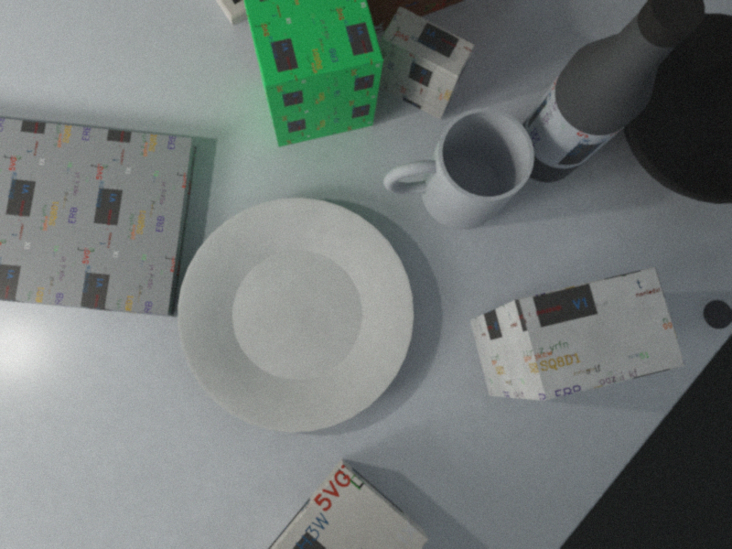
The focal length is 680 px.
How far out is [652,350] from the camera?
1.390ft

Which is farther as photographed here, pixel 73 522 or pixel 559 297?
pixel 73 522

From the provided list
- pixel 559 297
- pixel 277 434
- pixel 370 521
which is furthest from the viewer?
pixel 277 434

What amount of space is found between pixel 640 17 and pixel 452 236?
24.3 centimetres

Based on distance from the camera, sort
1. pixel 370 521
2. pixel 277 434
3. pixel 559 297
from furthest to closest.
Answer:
pixel 277 434, pixel 370 521, pixel 559 297

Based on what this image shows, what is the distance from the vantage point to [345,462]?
1.766 ft

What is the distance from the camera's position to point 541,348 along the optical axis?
16.55 inches

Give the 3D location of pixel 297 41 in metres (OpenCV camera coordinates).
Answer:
(-0.047, -0.161, 0.470)

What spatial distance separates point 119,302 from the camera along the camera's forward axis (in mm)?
538

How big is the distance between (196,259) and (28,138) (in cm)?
17.1

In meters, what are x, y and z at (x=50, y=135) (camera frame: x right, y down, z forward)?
(-0.258, -0.113, 0.556)

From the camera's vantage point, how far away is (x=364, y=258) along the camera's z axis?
563 mm

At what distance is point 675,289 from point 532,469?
19.8 centimetres

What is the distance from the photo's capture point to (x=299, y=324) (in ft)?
1.83

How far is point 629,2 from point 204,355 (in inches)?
19.42

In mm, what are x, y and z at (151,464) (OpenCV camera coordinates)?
(-170, 151, 540)

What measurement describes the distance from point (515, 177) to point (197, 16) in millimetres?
314

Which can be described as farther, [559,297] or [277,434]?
[277,434]

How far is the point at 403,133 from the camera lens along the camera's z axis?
594mm

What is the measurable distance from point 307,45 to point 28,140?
254 mm

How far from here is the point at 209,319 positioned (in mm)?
549

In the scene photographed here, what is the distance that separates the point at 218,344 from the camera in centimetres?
54.7
